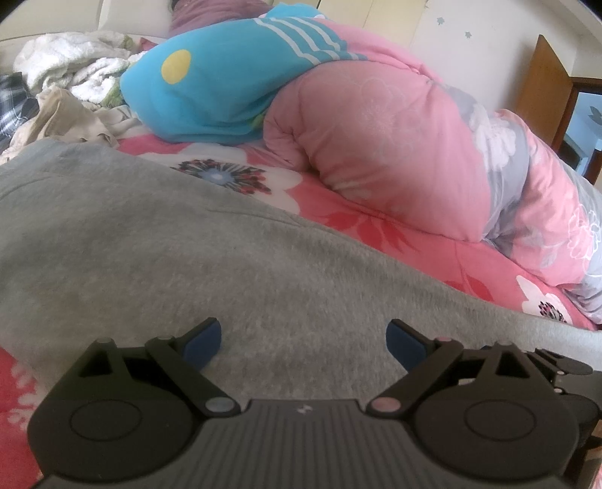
**Question:** Need the closer of the red floral bed at <395, 233> and the spot at pixel <518, 336> to the camera.
**Answer:** the spot at pixel <518, 336>

**Question:** Straight-line distance, the rolled pink quilt at <395, 150> to the red floral bed at <395, 233>?
**Answer:** 11.2cm

**Question:** is the blue pillow at <210, 90> closer than 14cm to the camera
(yes/no)
**Answer:** no

**Question:** So how far away from us is the grey garment at <195, 263> in this picture?
**Answer:** 18.2cm

**Question:** Is the rolled pink quilt at <395, 150> less than 20cm out from the lens? (yes/no)
**Answer:** no

**Question:** Please tell me the depth of the spot at pixel <137, 84> as seen from the camera.
**Answer:** 34.8cm

